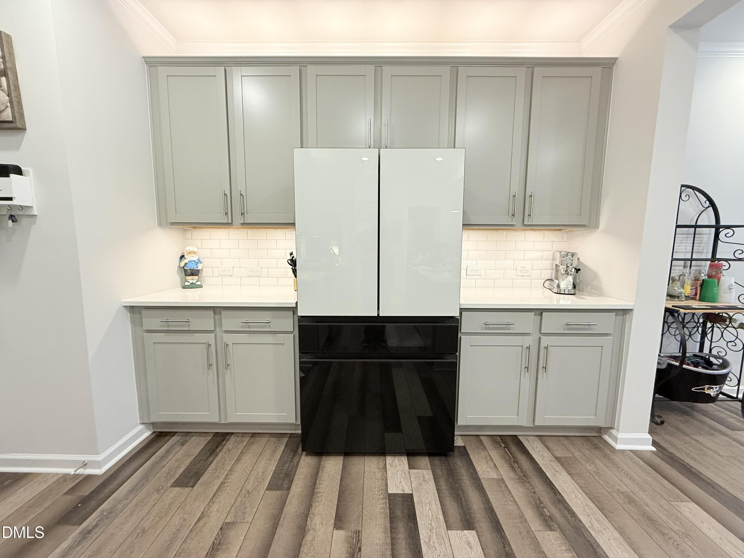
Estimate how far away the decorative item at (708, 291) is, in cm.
232.0
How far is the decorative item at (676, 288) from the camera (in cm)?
235.6
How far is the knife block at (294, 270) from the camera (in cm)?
234.6
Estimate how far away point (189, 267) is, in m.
2.35
